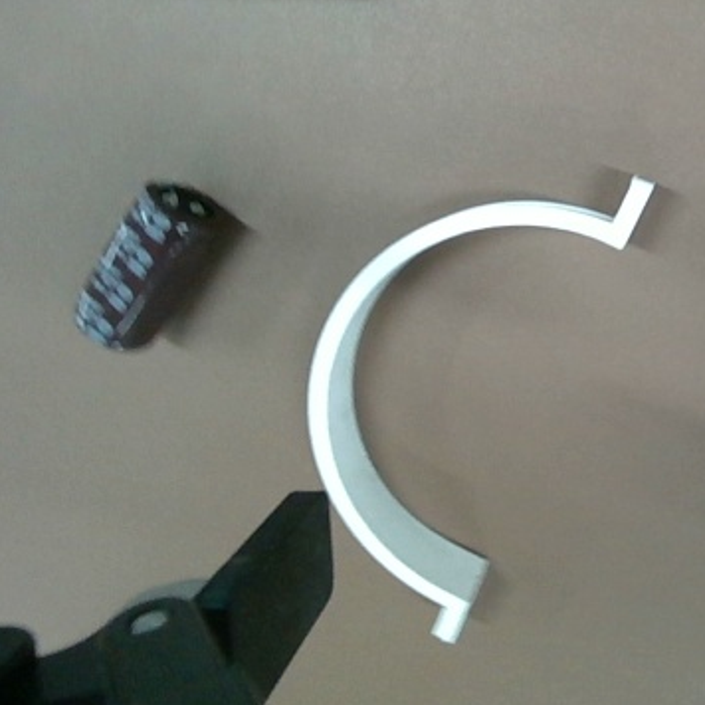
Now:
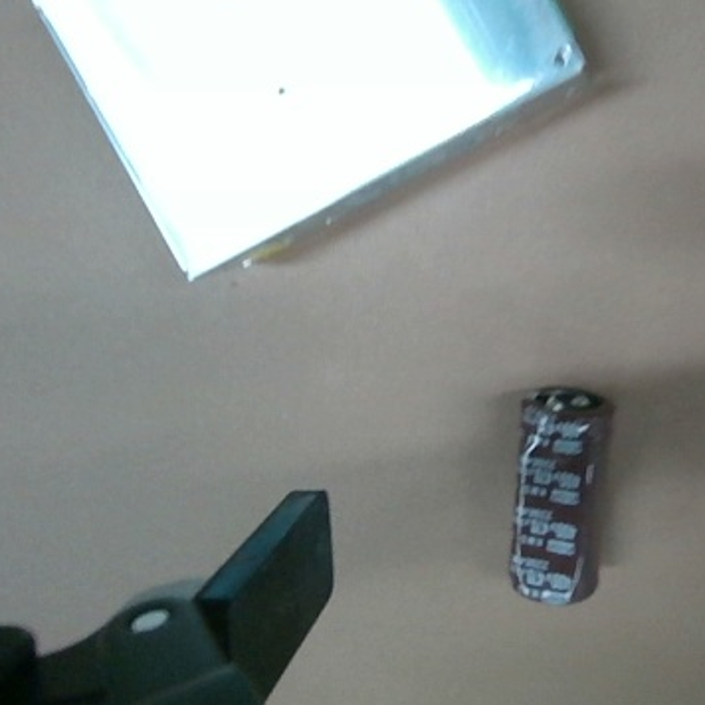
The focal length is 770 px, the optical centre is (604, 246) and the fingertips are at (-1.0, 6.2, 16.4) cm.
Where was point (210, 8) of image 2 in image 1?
out of view
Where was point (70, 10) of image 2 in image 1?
out of view
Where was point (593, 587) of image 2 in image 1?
[138, 345]
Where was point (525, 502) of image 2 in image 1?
[109, 256]
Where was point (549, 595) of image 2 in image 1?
[92, 332]
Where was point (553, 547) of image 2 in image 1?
[112, 299]
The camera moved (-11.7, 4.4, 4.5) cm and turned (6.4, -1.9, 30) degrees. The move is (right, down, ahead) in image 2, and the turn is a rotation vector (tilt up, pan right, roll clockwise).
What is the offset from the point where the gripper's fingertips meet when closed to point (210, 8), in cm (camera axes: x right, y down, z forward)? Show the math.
Same point in image 1: out of view, so can't triangulate
Depth: about 21.1 cm
Right of the camera = (x - centre x) * depth / focal length = (210 - 604) * 21.1 / 770 = -10.8 cm
Down from the camera = (y - centre y) * depth / focal length = (8 - 246) * 21.1 / 770 = -6.5 cm
Offset = (right, down, depth) - fingertips = (-10.8, -6.5, 21.1) - (-1.0, 6.2, 16.4) = (-9.8, -12.7, 4.7) cm
Would closing now pinch that exact spot? no
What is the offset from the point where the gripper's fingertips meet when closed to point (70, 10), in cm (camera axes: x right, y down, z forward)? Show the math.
Same point in image 1: out of view, so can't triangulate
Depth: about 21.2 cm
Right of the camera: about -14.9 cm
Down from the camera: about -6.6 cm
Offset = (right, down, depth) - fingertips = (-14.9, -6.6, 21.2) - (-1.0, 6.2, 16.4) = (-13.9, -12.8, 4.8) cm
Would closing now pinch that exact spot? no
